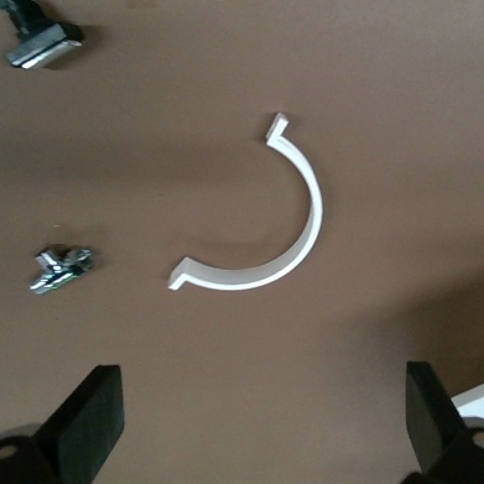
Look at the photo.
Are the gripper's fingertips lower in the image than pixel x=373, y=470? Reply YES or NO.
NO
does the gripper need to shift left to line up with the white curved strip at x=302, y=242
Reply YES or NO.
NO
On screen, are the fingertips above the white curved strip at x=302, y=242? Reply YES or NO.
NO
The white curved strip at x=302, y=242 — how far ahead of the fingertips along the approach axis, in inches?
11.7 inches
